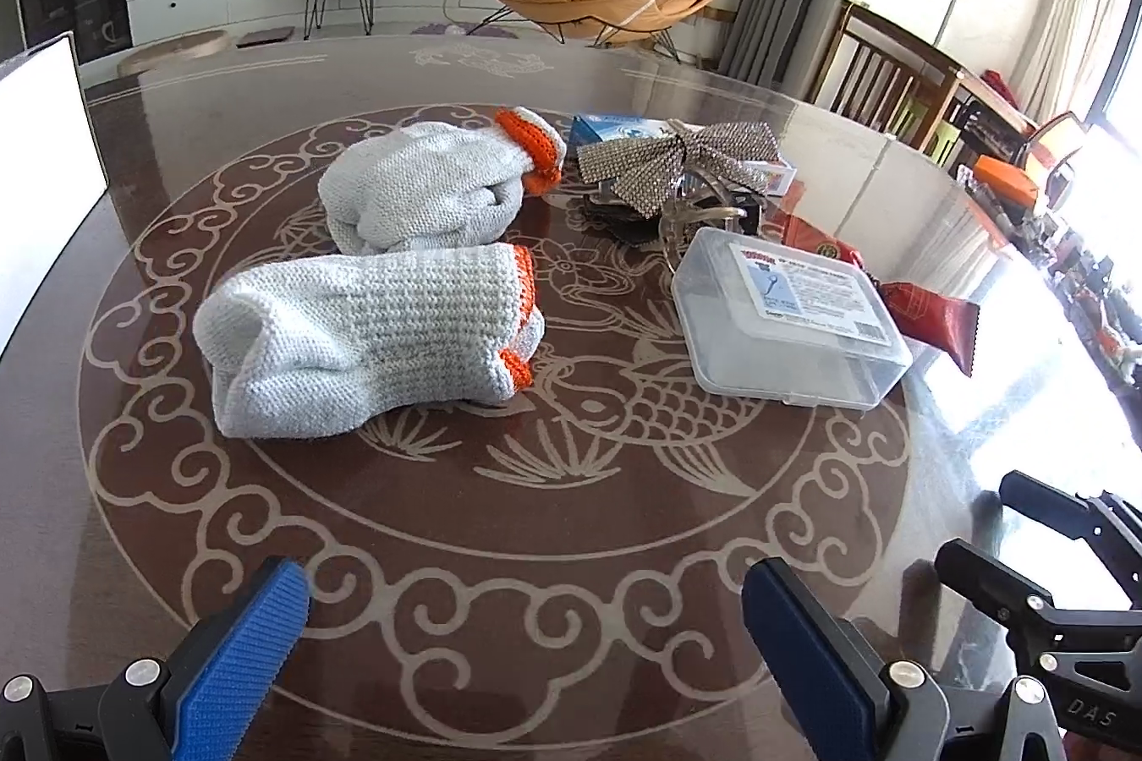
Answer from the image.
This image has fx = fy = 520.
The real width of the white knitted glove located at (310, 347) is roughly 4.7 cm.
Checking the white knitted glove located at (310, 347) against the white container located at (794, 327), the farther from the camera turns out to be the white container.
